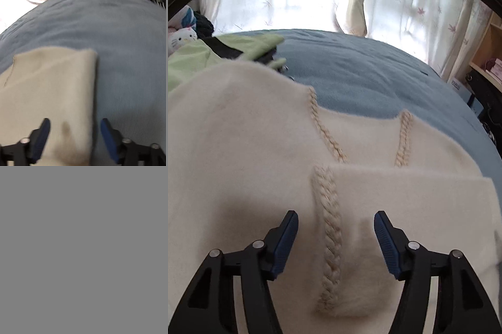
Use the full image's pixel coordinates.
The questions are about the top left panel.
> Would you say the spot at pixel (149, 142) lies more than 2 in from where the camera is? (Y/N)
Y.
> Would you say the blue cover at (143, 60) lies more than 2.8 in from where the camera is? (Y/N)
Y.
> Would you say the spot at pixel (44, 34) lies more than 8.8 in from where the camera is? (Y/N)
Y.
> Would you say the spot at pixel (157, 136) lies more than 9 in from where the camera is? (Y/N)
N.
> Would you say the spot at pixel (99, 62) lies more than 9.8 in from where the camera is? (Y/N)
N.
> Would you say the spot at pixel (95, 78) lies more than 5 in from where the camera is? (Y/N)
Y.
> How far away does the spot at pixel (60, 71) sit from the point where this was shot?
The camera is 7.9 in from the spot at pixel (60, 71).
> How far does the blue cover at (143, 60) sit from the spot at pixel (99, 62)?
Around 3.4 in, point to point.
